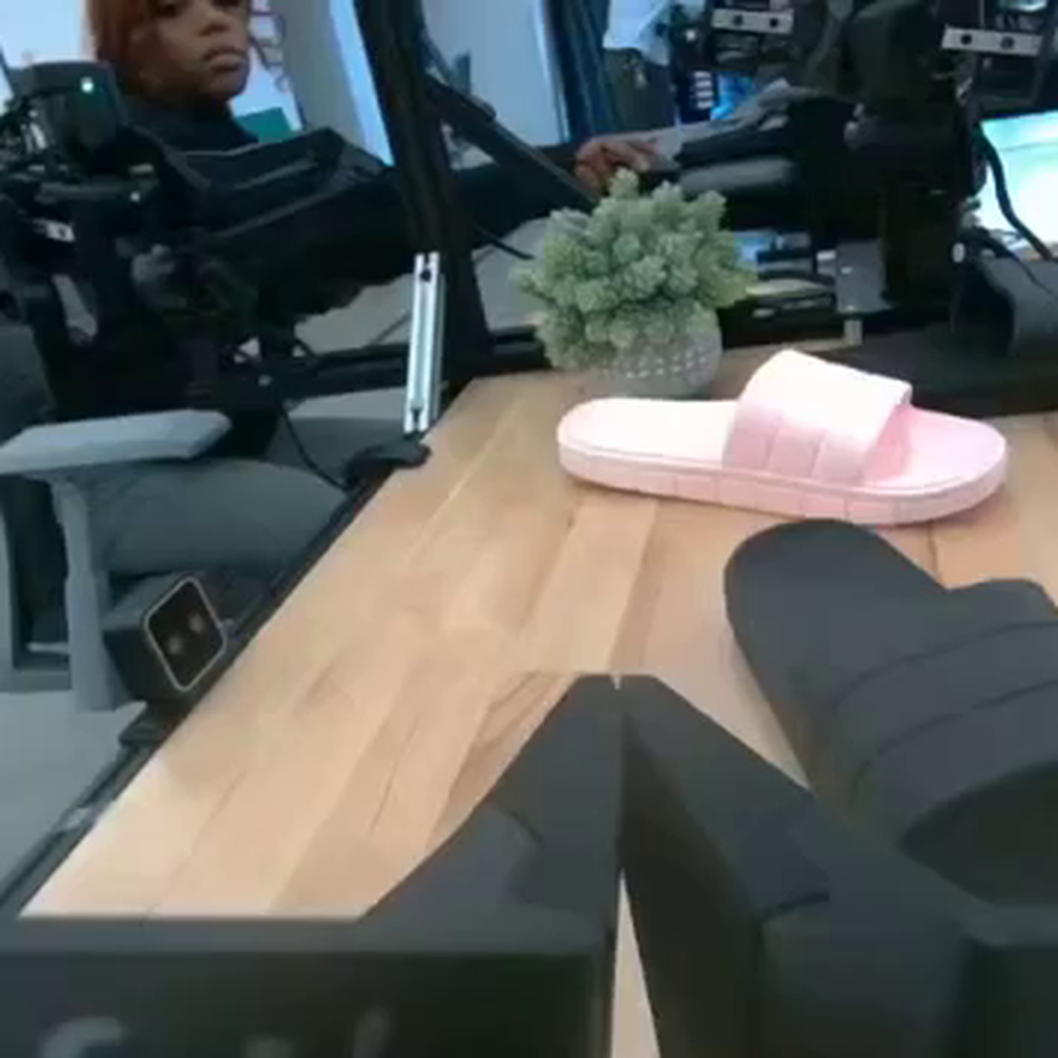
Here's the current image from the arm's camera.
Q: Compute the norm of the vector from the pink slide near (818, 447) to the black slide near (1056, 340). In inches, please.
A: Around 6.8 inches.
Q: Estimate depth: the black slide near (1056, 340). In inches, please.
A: Around 21.0 inches.
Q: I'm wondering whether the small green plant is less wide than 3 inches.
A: No.
